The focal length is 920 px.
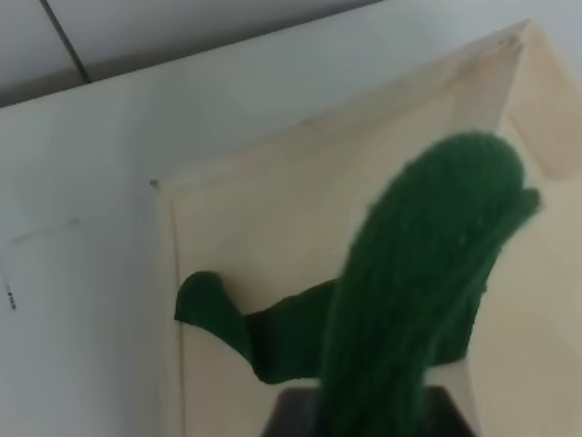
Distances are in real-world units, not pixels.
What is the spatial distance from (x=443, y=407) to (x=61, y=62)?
0.428m

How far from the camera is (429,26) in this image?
52.4 cm

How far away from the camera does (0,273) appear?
0.491 m

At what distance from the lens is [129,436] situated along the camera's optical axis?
46.9 centimetres

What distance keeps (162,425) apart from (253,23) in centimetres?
22.5

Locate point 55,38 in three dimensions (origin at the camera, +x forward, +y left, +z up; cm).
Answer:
(47.7, 11.9, 9.1)

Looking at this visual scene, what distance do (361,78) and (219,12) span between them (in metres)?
0.086

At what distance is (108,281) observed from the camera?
489 mm

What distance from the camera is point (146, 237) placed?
0.495m

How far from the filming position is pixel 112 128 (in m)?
0.510

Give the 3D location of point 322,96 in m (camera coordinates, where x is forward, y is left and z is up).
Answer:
(0.513, -0.017, 0.068)

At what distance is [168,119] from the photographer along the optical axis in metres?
0.511

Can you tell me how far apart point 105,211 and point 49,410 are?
0.349ft

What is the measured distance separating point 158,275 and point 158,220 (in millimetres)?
29

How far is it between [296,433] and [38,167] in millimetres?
427

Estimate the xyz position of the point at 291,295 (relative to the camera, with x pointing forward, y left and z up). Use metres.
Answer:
(0.419, 0.000, -0.035)

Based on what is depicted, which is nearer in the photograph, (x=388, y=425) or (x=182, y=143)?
(x=388, y=425)

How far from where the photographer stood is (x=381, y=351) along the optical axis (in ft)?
0.339

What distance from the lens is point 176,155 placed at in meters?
0.505

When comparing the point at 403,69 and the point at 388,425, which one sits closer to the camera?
the point at 388,425
